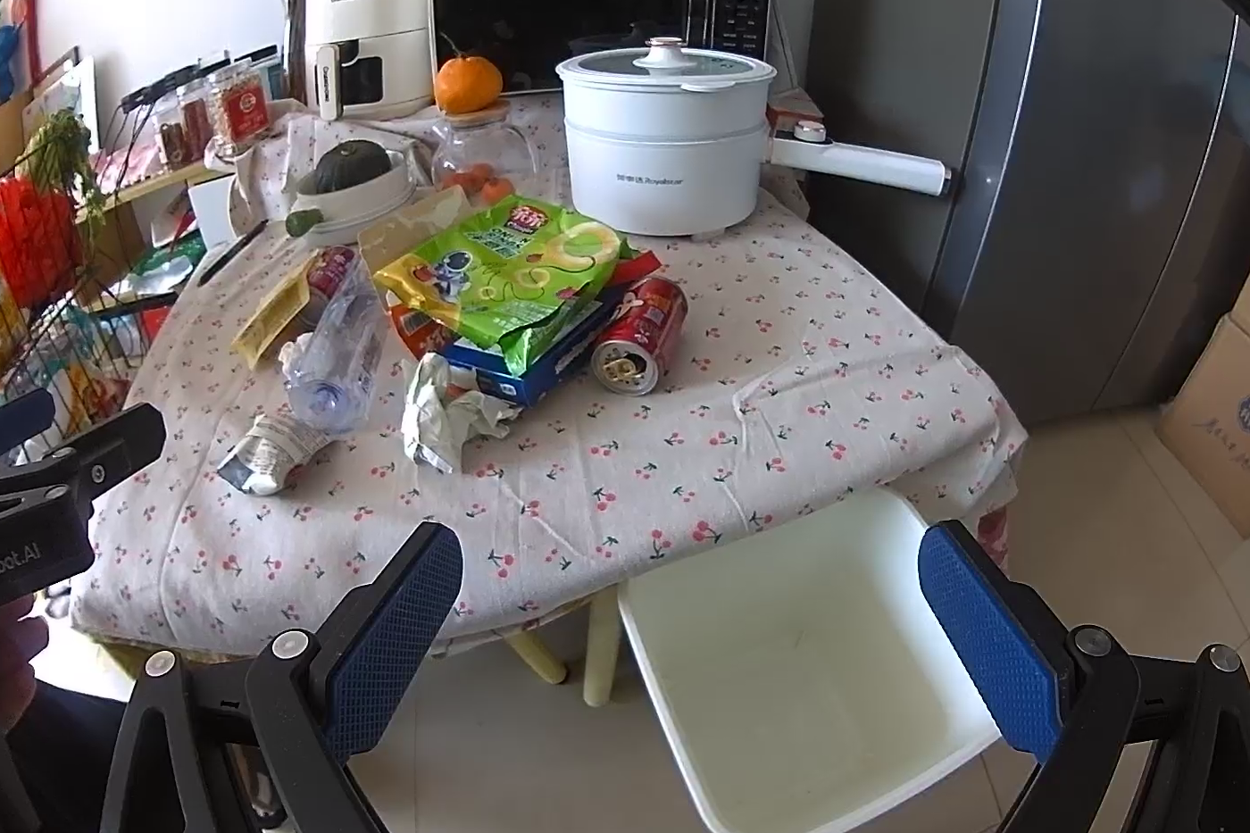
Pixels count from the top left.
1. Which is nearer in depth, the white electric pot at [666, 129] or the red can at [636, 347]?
The red can.
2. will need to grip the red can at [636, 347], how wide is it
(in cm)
4.9 centimetres.
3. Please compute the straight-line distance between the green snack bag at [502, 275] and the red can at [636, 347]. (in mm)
120 millimetres.
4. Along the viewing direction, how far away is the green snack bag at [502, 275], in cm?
39.0 centimetres.
